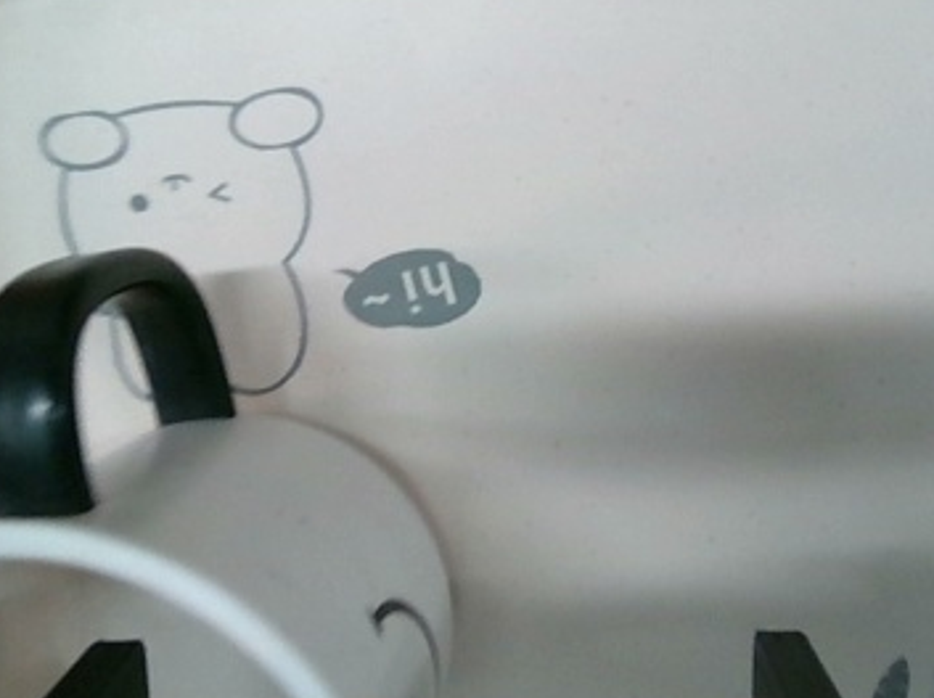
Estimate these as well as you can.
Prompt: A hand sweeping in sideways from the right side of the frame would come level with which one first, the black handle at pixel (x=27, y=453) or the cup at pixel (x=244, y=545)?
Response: the cup

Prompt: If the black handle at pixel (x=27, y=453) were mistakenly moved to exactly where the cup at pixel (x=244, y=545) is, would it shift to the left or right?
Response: right

